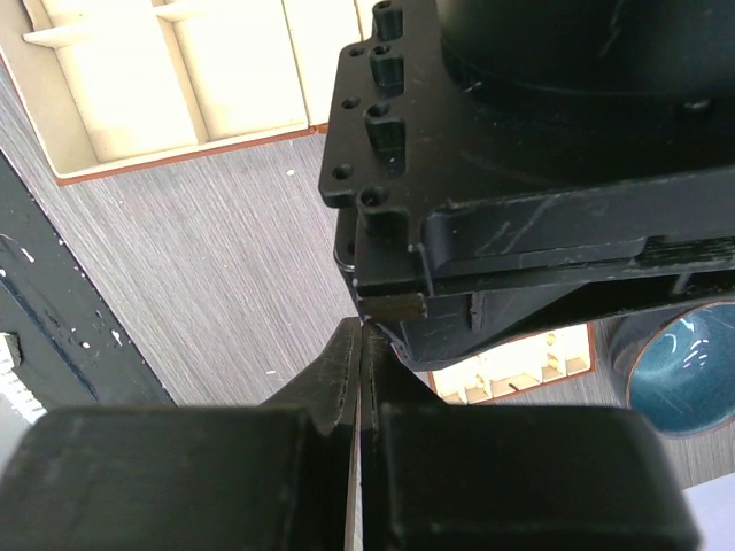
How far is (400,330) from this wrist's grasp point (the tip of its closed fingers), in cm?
3.9

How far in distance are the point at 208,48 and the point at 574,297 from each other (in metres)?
0.307

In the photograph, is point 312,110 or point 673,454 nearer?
point 312,110

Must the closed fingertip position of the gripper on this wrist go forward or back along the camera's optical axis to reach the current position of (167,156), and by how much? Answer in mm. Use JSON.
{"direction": "forward", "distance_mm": 135}

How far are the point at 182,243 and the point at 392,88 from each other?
325 millimetres

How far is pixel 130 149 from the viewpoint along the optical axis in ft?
1.088

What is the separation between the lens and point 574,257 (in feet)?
0.224

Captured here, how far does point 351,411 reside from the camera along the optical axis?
7.5 cm

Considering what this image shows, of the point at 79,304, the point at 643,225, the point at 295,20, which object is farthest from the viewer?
the point at 79,304

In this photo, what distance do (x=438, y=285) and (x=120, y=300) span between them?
0.380 meters

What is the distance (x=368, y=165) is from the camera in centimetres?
7.2

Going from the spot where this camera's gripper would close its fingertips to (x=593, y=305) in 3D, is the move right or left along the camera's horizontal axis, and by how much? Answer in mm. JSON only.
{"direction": "right", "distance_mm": 56}

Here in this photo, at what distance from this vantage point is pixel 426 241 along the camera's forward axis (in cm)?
5.7

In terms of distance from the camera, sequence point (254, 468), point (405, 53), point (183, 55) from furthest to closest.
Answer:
point (183, 55) → point (405, 53) → point (254, 468)

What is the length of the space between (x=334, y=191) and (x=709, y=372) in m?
0.499

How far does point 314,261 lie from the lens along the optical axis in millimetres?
385

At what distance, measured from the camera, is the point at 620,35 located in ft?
0.158

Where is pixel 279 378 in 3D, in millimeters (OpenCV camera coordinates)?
(-85, 98, 425)

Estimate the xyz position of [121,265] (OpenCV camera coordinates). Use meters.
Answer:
(-0.206, -0.008, 0.370)

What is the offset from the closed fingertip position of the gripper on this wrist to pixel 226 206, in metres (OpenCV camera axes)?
(-0.112, -0.073, 0.211)

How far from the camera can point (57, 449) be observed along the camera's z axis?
3.2cm

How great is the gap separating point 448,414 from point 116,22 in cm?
36.6

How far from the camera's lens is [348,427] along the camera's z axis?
0.064 meters

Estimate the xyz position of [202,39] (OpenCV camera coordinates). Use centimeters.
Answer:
(-11.6, -16.4, 31.0)

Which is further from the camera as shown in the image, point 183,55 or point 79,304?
point 79,304

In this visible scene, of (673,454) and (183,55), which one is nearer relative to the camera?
(183,55)

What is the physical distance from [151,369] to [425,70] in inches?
16.22
